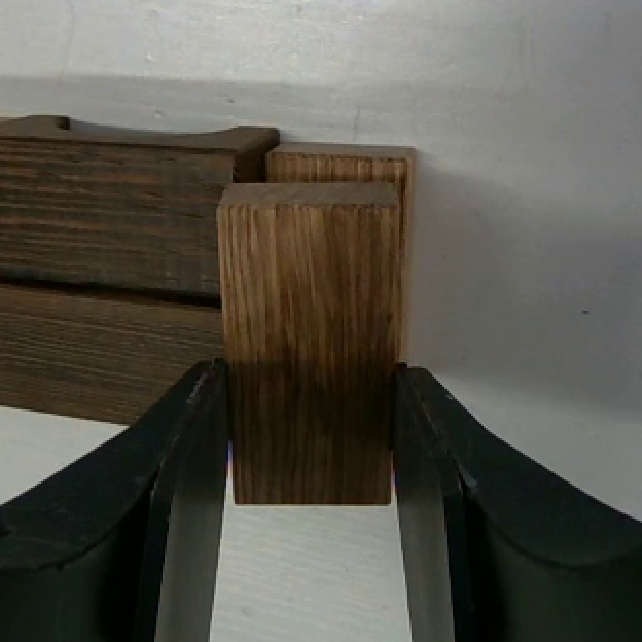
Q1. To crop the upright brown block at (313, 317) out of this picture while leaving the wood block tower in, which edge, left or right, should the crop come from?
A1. right

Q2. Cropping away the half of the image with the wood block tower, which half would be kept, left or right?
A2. right

